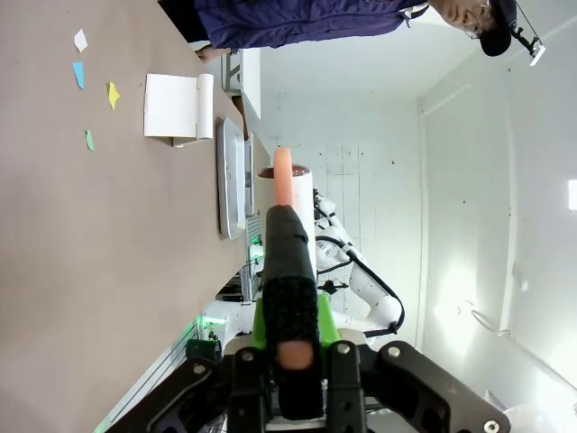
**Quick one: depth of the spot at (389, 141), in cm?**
392.9

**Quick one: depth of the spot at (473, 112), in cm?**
258.9

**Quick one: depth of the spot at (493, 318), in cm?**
236.4

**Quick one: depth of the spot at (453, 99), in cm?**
295.5

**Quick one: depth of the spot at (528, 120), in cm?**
181.1

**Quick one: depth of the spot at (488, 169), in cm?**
246.1

